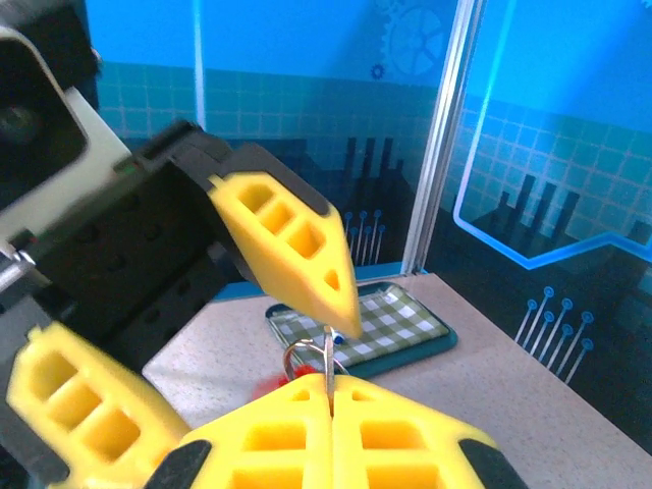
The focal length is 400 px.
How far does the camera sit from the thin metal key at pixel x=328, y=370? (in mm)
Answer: 90
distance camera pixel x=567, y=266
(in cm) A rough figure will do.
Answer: 65
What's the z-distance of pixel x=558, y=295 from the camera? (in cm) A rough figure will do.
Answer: 66
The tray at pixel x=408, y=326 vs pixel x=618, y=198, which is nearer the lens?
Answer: pixel x=618, y=198
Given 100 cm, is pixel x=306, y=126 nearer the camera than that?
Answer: Yep
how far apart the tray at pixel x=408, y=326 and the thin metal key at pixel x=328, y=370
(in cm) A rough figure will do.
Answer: 68
